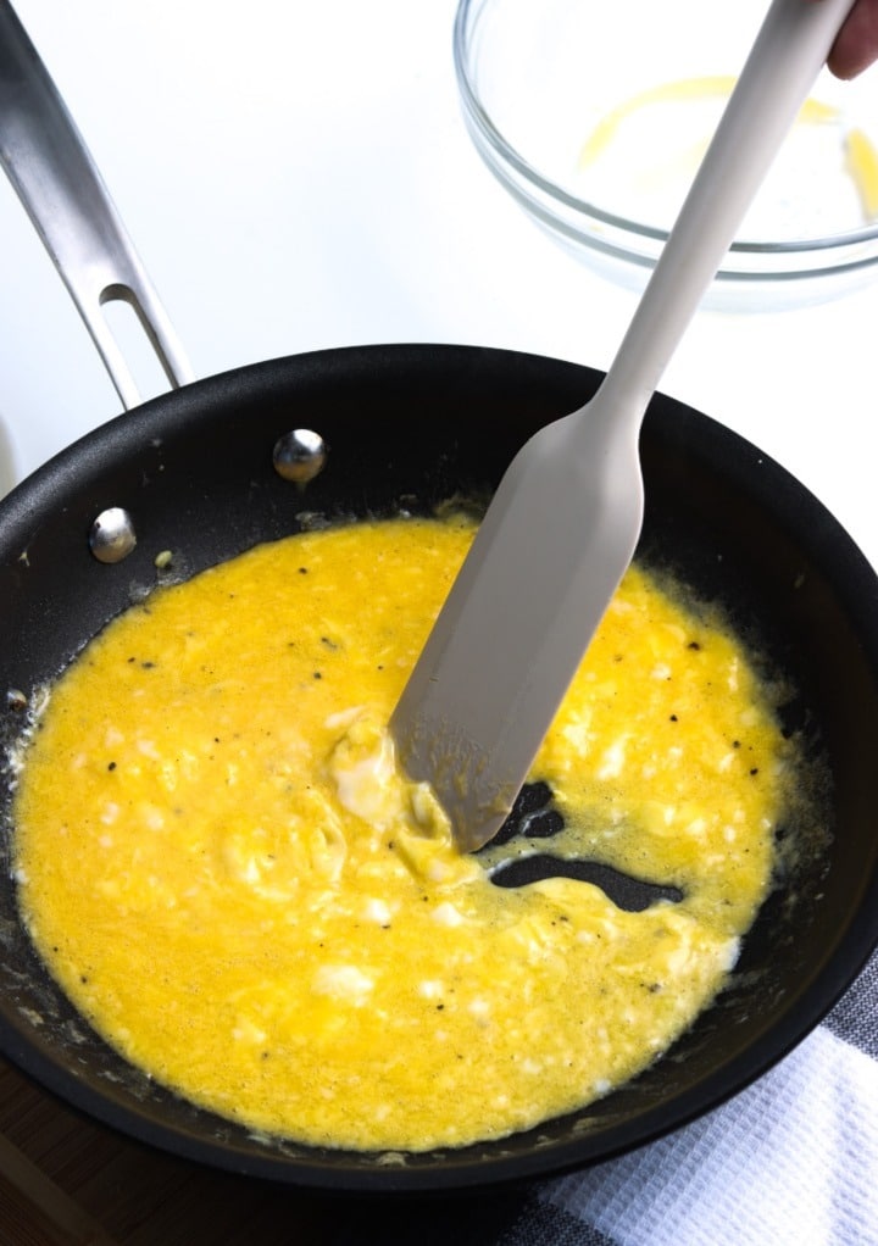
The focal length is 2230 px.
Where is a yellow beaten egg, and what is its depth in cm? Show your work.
Position in the image: (356, 867)
Opposite edges: (20, 830), (767, 873)
Apparent size = √((767 − 20)² + (873 − 830)²) = 748 px
Physical size ≈ 17.8 cm
Distance = focal length × physical size / apparent size = 2230 × 17.8 / 748 = 53.1 cm
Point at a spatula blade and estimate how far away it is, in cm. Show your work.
Position in the image: (522, 621)
Opposite edges: (455, 834), (600, 418)
Apparent size = √((600 − 455)² + (834 − 418)²) = 441 px
Physical size ≈ 10.2 cm
Distance = focal length × physical size / apparent size = 2230 × 10.2 / 441 = 51.6 cm
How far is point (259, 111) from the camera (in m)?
0.69
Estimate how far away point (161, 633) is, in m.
0.58
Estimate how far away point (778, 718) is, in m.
0.55
